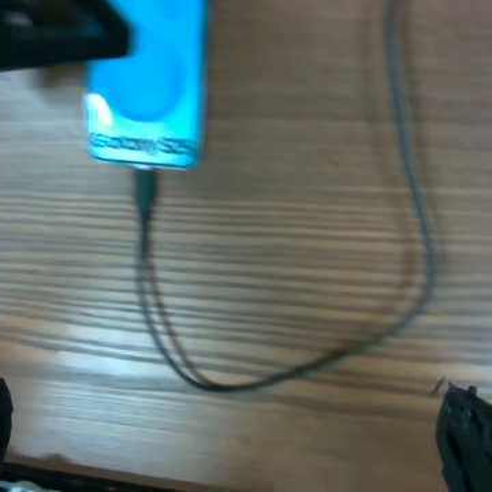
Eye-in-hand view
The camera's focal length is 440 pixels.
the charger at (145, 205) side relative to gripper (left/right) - Left
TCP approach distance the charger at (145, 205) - 20 centimetres
